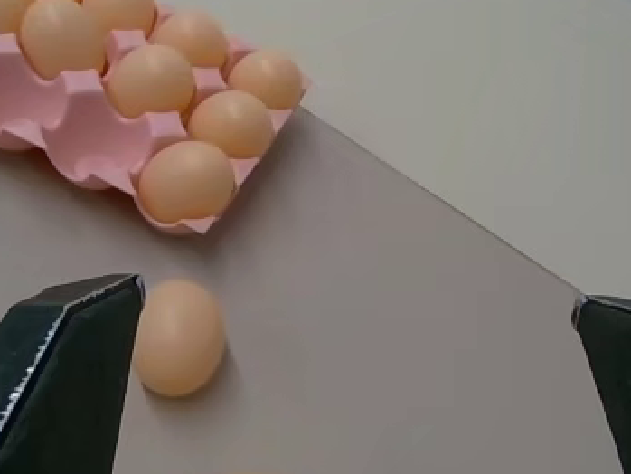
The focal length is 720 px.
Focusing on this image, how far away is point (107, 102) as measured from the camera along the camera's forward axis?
34.6 centimetres

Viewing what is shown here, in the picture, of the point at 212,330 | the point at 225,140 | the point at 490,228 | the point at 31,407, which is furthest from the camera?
the point at 490,228

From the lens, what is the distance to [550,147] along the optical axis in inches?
18.97

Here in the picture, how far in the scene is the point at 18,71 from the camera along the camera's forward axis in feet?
1.14

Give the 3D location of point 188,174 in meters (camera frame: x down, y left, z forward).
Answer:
(-0.027, 0.055, 0.315)

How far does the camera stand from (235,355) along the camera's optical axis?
303mm

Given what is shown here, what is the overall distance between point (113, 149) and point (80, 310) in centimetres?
28.3

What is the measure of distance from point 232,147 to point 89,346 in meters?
0.27

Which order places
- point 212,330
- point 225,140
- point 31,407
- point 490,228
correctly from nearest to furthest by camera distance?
point 31,407
point 212,330
point 225,140
point 490,228

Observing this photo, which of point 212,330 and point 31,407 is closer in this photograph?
point 31,407

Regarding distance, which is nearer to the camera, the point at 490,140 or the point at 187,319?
the point at 187,319

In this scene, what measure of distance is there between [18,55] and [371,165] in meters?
0.20

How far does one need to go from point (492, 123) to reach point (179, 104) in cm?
22.7

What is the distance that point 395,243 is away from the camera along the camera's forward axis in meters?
0.38

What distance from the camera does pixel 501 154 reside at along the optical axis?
459 mm

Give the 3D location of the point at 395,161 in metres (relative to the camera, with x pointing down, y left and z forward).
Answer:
(-0.044, -0.047, 0.424)

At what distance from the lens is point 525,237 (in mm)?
408

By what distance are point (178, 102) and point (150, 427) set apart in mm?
159

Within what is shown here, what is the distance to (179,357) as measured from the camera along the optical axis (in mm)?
266

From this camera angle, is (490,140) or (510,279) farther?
(490,140)

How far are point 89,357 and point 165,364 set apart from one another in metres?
0.20

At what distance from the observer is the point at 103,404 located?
0.08m

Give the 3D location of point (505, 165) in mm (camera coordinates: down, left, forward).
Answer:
(-45, -119, 452)
